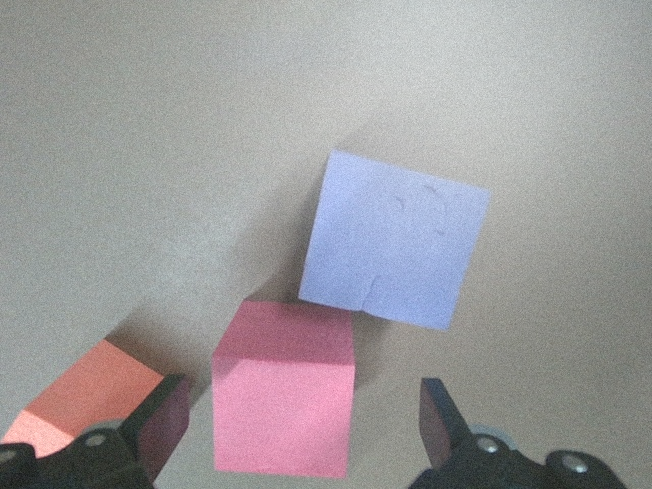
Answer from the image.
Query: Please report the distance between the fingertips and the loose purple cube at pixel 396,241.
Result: 76 mm
